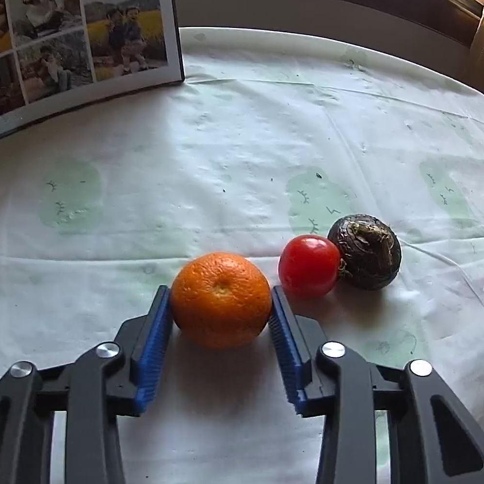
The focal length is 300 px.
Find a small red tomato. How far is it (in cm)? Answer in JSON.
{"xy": [308, 264], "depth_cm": 12.1}
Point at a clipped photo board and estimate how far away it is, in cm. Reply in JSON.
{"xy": [66, 35], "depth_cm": 19.1}
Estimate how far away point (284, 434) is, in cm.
9.4
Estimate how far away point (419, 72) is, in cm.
32.9
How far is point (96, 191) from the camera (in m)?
0.169
